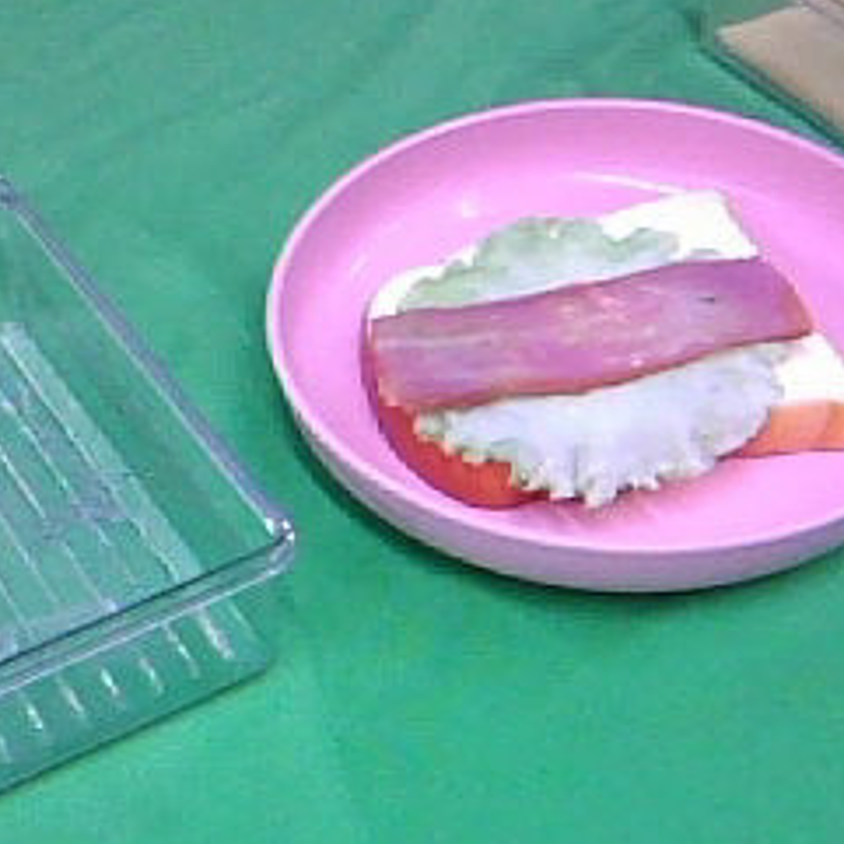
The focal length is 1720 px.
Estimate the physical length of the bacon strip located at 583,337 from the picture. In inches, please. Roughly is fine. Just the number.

5

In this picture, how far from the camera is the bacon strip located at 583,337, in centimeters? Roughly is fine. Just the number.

50

